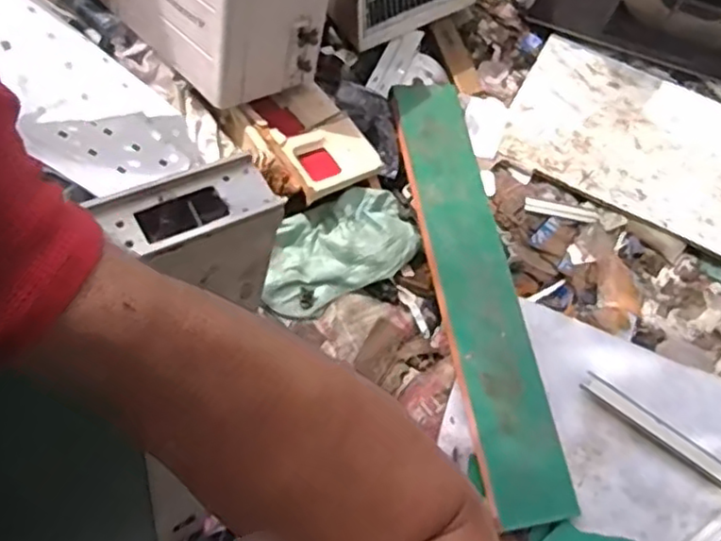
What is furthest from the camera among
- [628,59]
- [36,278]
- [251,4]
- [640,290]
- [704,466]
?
[628,59]

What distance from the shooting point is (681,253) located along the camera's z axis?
1845 mm

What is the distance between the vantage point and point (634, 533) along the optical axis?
152.4cm

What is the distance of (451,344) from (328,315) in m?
0.314

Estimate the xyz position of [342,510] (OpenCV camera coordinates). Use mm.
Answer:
(-8, 98, 272)

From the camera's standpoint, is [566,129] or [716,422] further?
[566,129]

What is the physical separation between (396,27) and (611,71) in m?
0.694

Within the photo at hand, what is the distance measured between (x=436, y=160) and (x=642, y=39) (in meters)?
0.834

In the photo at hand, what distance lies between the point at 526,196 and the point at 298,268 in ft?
2.246

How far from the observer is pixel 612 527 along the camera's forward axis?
153.3cm

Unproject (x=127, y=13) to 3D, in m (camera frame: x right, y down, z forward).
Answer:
(-0.596, -0.657, 1.649)

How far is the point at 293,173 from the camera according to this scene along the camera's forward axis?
1572 mm

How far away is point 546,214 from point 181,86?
40.96 inches

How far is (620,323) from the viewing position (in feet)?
5.735

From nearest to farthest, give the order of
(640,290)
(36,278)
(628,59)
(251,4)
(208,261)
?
(36,278)
(208,261)
(251,4)
(640,290)
(628,59)

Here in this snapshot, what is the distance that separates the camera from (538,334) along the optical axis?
5.390 ft

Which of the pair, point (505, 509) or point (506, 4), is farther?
point (506, 4)

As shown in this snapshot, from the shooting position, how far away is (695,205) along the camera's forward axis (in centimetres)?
186.5

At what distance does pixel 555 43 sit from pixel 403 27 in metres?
0.511

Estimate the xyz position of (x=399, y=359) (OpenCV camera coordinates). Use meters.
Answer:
(0.097, 0.220, 1.652)

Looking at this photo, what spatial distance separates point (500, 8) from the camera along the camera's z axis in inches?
83.53

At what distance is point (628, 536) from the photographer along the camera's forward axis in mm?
1521

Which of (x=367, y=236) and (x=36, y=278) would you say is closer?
(x=36, y=278)
